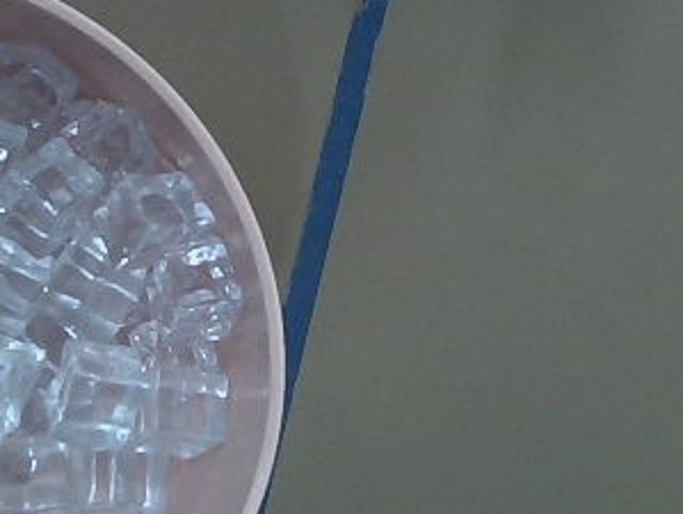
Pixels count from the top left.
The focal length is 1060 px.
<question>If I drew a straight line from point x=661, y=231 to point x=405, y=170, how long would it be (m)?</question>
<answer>Straight line: 0.087 meters.</answer>
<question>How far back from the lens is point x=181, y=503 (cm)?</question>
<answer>I'd estimate 30.5 centimeters.</answer>
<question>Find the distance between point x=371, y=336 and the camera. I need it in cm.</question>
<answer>Roughly 35.7 centimeters.</answer>
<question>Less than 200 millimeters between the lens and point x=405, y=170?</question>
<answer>no</answer>
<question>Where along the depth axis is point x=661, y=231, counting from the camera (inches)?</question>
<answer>14.2 inches from the camera.</answer>
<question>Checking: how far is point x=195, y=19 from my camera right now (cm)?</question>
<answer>Around 33.6 centimeters.</answer>
